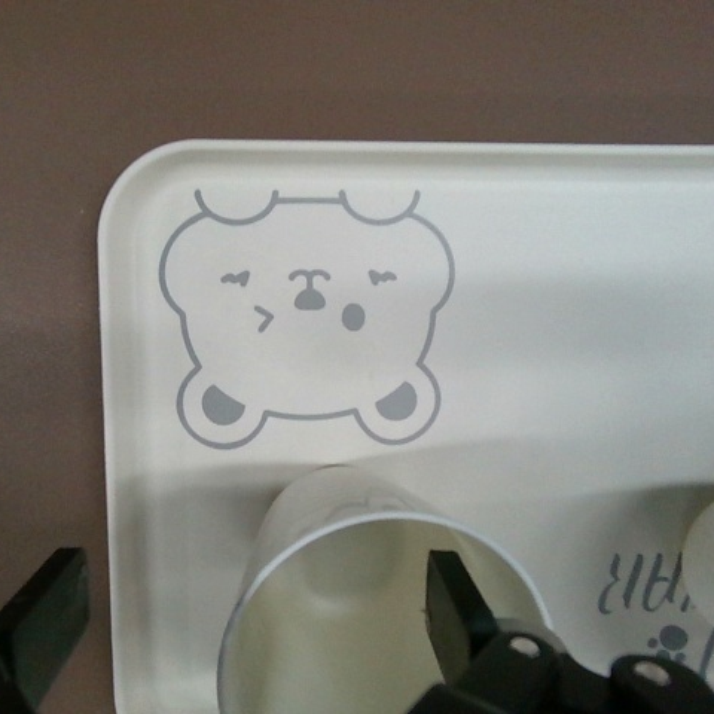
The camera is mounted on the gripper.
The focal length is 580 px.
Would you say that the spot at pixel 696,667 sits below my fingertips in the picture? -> Yes.
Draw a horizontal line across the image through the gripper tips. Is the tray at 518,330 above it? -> Yes.
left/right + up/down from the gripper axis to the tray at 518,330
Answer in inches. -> Right: 3.6in, up: 2.7in.
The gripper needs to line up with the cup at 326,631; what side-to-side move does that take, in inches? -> Right: 0.9in.
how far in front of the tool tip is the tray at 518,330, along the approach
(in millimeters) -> ~52mm.
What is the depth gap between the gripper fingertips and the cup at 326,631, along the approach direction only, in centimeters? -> ~3.6cm.
